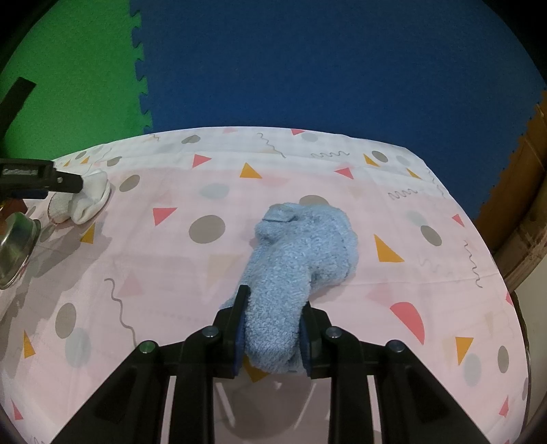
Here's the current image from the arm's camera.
- Find the difference in distance from the camera, the point at column 116, row 163 versus the point at column 396, row 253. Use cm. Answer in JSON.
- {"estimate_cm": 8.8}
- How far would I have to move to get from the point at column 396, row 253 to the point at column 185, row 231 in a straight line (cm)? Answer in JSON.
- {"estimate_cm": 18.6}
- what is distance of the point at column 185, row 231 to the camera
Use cm. Answer in JSON.
- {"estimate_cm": 16.8}
